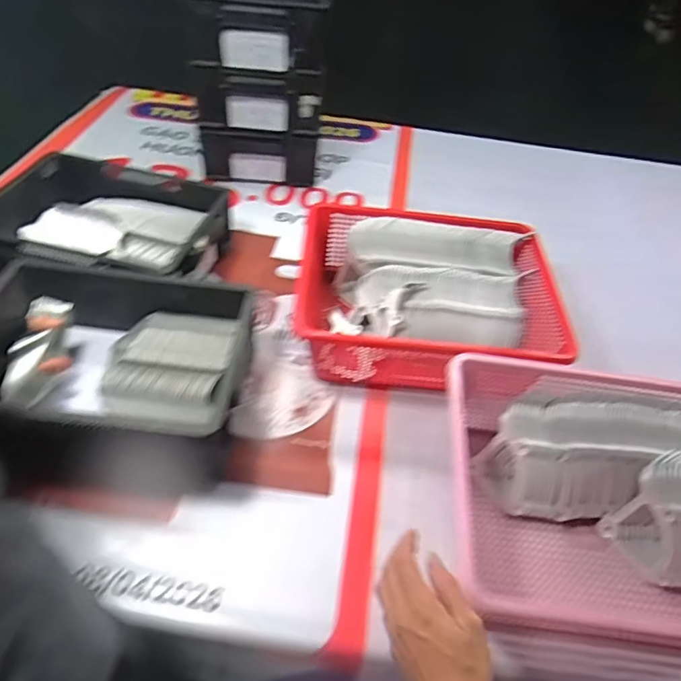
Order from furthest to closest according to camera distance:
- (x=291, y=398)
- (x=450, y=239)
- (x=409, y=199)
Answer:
1. (x=409, y=199)
2. (x=450, y=239)
3. (x=291, y=398)

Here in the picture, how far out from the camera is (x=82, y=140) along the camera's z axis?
1233 mm

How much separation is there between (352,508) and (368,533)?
0.04m

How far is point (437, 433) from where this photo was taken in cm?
74.2

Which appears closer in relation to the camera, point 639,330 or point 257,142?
point 257,142

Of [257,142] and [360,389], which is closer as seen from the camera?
[360,389]

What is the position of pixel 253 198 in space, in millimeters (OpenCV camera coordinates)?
(-183, -300, 1096)

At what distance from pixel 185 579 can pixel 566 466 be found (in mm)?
466

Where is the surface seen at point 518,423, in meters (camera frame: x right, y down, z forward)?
(0.225, 0.105, 0.659)

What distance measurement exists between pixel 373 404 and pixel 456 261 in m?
0.29

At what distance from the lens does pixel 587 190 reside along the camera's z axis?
1501mm

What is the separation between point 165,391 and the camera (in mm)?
704

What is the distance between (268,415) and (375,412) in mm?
151

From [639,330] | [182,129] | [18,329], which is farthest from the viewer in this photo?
[639,330]

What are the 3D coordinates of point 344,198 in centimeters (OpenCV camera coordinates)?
(0.9, -30.2, 111.1)

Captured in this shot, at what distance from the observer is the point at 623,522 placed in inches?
24.67

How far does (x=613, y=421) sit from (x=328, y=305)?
0.47 meters

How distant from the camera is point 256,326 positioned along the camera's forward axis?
2.772 ft

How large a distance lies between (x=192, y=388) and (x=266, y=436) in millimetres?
118

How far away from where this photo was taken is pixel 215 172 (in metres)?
1.11

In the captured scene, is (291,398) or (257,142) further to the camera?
(257,142)

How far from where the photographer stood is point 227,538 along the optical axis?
0.61 meters

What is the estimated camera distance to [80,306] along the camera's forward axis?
2.554ft
